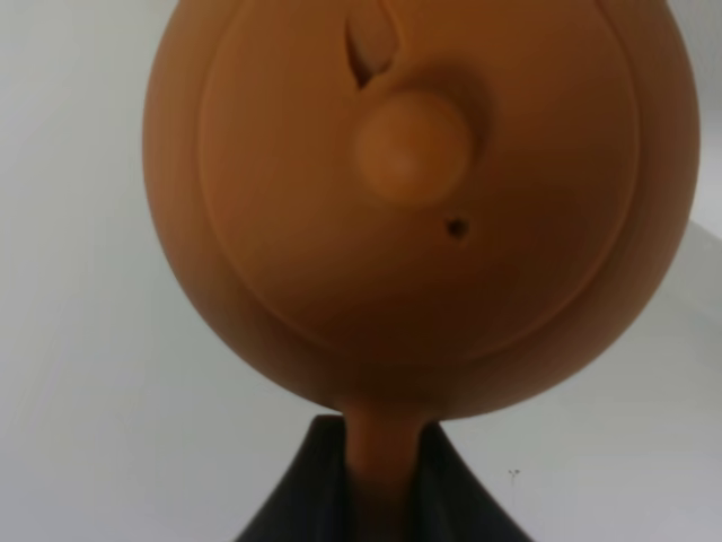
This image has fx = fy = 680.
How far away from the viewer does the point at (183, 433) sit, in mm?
~293 mm
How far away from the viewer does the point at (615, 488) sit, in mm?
~291 mm
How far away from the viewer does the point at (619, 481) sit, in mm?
~290 mm
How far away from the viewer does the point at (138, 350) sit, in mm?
~277 mm
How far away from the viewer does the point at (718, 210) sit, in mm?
~251 mm
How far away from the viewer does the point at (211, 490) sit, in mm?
~302 mm
